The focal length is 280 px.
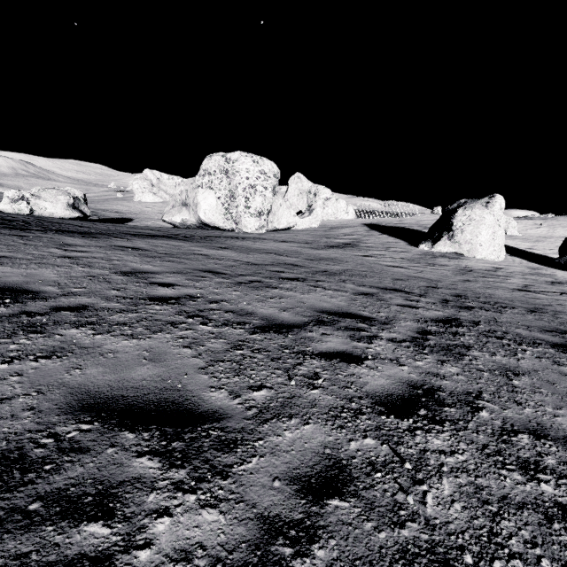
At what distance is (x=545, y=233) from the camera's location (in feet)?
112

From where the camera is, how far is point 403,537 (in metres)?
1.60

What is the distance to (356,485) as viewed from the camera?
6.20 ft

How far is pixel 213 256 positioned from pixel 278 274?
3033 millimetres

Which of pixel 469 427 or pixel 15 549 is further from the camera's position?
pixel 469 427

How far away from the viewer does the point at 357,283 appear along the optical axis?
9.31 meters

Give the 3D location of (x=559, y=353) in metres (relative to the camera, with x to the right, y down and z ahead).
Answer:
(5.12, 1.29, 5.26)

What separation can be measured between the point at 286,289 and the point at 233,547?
5.81 metres

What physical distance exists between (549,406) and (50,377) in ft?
17.2

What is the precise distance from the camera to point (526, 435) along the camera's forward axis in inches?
105

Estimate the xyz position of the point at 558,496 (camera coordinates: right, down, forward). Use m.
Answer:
(1.97, 1.52, 2.03)

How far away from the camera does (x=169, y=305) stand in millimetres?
4797

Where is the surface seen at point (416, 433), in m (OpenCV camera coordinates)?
(1.17, 1.31, 2.48)

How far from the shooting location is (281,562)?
140 cm

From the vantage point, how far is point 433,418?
2732mm

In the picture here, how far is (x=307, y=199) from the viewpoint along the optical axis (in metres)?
45.9

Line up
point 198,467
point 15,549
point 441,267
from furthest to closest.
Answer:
point 441,267 > point 198,467 > point 15,549

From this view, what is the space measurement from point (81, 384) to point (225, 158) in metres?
26.9

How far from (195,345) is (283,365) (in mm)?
1124

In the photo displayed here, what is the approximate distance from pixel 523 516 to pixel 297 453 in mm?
1490

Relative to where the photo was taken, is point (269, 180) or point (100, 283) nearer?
point (100, 283)

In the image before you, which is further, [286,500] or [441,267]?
[441,267]

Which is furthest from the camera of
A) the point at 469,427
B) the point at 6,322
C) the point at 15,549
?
the point at 6,322
